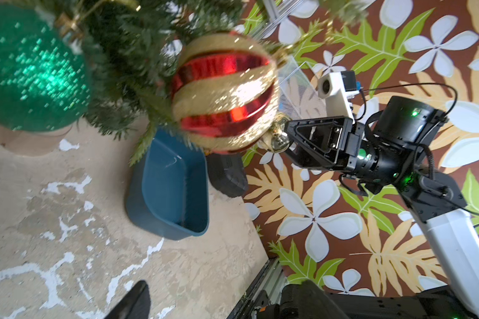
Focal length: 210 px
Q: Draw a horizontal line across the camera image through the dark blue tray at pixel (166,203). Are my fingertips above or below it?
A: Below.
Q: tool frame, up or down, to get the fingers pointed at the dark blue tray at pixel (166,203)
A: Down.
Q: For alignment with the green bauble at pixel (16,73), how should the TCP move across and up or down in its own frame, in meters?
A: Left by 0.092 m / up by 0.083 m.
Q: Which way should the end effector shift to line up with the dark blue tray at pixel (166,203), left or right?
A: Left.
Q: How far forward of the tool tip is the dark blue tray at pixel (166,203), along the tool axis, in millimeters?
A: About 317 mm.
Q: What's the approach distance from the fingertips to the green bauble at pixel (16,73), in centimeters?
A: About 4.0 cm.
